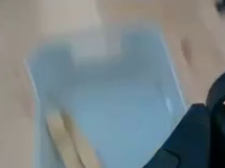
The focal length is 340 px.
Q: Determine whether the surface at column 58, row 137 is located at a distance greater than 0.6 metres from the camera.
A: no
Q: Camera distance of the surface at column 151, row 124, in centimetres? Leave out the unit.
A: 37.5
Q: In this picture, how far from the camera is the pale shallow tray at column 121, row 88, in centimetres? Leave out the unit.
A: 40.8
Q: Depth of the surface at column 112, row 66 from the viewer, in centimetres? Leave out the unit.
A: 39.0
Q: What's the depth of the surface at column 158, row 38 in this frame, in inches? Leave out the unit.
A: 13.6
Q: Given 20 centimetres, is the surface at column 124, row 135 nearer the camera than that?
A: no
